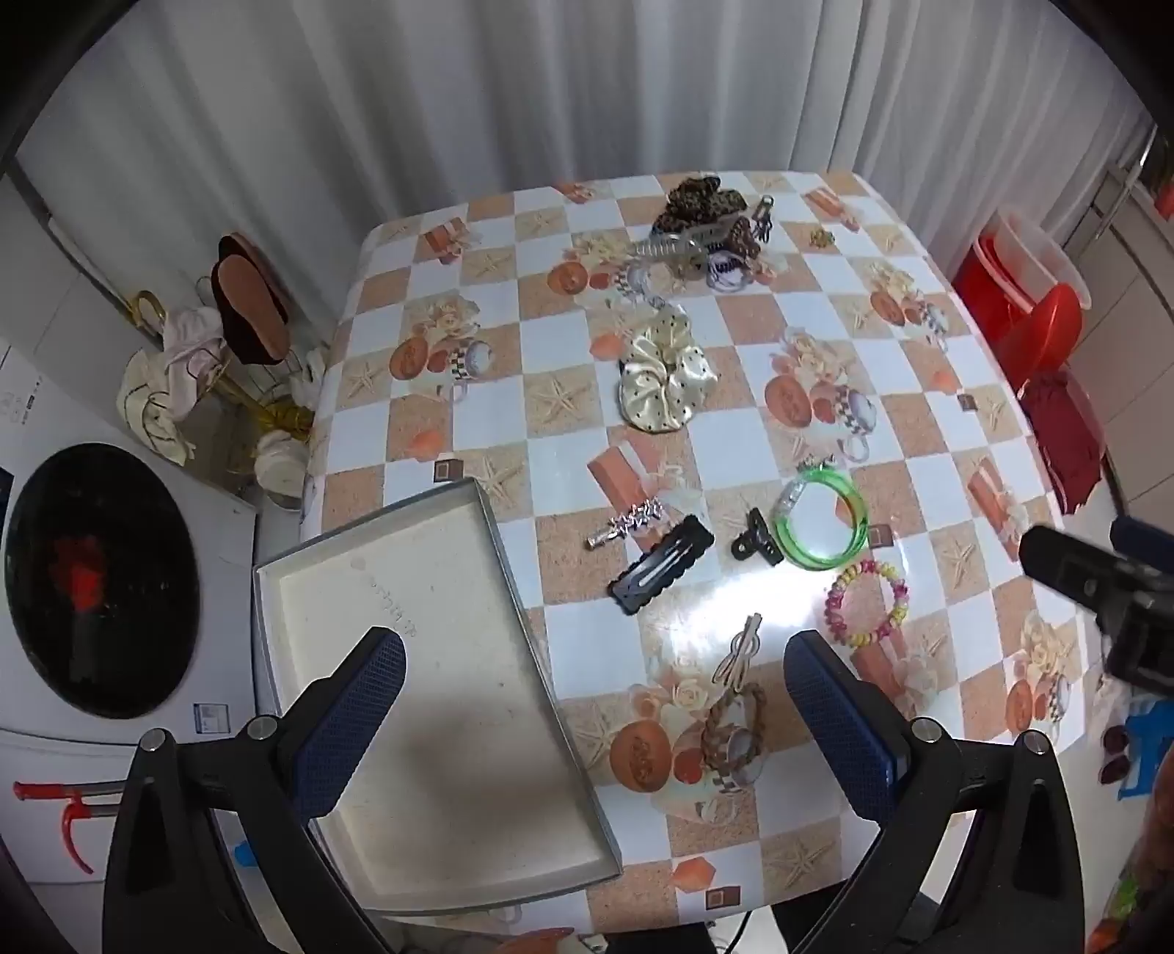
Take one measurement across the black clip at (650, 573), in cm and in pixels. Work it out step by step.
Real span ~ 8.0 cm
Opposite edges: (619, 602), (704, 527)
Span in the image = sqrt((704 - 619)**2 + (602 - 527)**2) = 113 px
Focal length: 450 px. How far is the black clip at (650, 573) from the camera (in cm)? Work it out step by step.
Depth = focal length * real span / span in the image = 450 * 8.0 / 113 = 31.9 cm
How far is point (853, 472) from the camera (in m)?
0.33
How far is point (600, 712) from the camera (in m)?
0.28
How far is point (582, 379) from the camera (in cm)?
37.2
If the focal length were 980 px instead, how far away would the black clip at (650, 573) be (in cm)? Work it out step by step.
Depth = focal length * real span / span in the image = 980 * 8.0 / 113 = 69.4 cm
